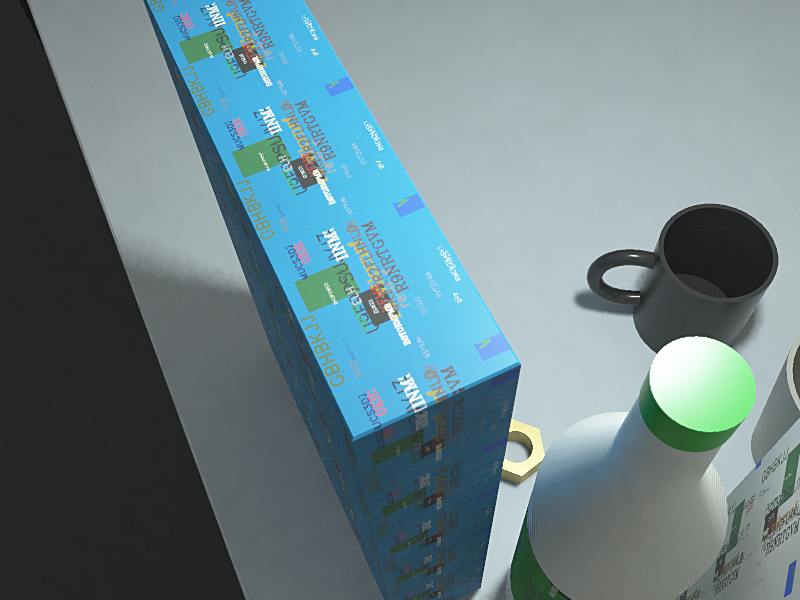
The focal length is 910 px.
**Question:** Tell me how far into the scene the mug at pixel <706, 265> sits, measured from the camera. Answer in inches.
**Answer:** 23.9in

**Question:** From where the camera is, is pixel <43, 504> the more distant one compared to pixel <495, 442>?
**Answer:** yep

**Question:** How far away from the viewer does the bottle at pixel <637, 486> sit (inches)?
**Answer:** 12.1in

